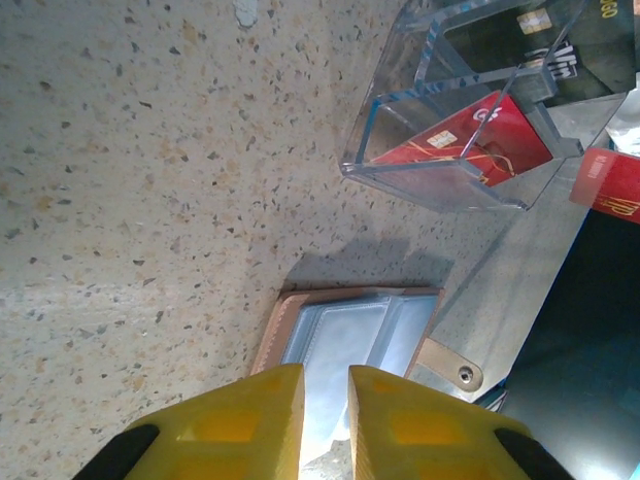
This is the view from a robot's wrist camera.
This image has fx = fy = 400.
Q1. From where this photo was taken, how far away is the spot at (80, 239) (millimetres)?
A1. About 101 millimetres.

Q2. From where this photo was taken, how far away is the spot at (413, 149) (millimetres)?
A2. About 151 millimetres.

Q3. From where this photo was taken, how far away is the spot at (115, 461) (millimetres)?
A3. About 54 millimetres.

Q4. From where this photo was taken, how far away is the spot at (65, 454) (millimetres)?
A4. About 123 millimetres.

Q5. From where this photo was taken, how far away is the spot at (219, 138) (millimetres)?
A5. About 118 millimetres.

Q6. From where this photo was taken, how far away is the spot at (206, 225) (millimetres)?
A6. About 127 millimetres.

